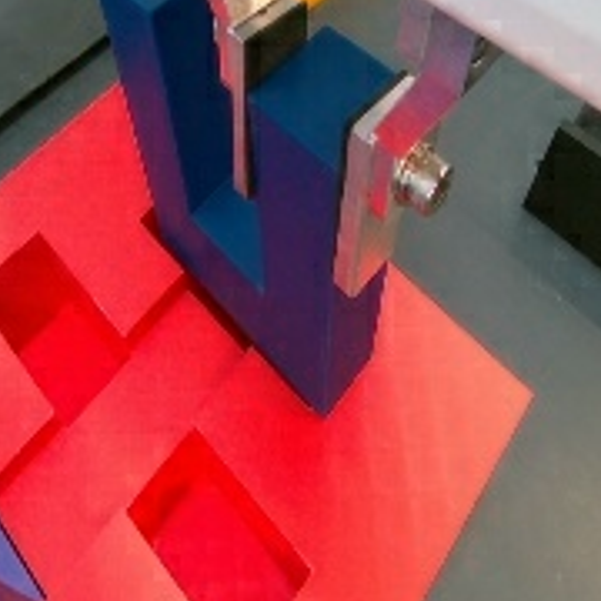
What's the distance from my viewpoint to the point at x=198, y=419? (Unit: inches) 7.9 in
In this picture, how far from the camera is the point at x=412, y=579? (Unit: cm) 17.9 cm
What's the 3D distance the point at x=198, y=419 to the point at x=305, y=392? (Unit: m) 0.042 m
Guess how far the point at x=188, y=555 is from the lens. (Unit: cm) 22.0 cm
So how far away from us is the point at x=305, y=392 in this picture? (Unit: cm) 19.5 cm
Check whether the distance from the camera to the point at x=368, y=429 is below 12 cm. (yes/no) No
